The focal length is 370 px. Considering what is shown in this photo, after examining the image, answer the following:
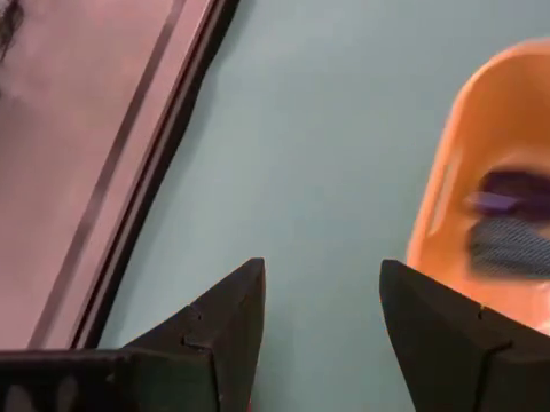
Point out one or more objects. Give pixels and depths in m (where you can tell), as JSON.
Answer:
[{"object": "light blue cable", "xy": [541, 252]}, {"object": "orange tray", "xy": [460, 149], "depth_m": 0.182}]

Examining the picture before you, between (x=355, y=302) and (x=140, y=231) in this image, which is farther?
(x=140, y=231)

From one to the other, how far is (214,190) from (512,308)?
0.794ft

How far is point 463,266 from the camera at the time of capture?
0.222 metres

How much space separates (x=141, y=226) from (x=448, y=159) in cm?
29.3

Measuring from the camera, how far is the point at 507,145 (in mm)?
212

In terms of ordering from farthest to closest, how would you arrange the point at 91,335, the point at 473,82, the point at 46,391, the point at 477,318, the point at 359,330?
the point at 91,335, the point at 359,330, the point at 473,82, the point at 477,318, the point at 46,391

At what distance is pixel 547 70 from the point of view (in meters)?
0.167

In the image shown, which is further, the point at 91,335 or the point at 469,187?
the point at 91,335

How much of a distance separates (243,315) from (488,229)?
19.8cm

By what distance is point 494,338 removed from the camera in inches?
2.36

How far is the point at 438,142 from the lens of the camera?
255mm

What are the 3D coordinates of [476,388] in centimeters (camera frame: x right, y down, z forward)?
(3.4, 3.1, 6.0)

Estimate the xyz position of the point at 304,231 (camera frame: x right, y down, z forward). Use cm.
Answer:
(2.3, 2.0, 28.6)

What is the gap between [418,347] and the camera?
80 mm

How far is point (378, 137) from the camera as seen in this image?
0.273 meters

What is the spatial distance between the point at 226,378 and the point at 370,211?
0.217 m

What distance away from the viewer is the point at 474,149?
200mm
